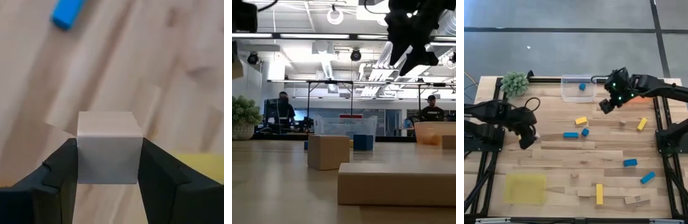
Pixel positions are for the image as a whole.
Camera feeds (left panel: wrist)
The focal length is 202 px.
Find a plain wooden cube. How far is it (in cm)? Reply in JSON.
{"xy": [109, 147], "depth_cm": 9.5}
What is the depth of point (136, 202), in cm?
27.2
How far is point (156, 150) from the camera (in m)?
0.089
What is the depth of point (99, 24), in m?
0.266
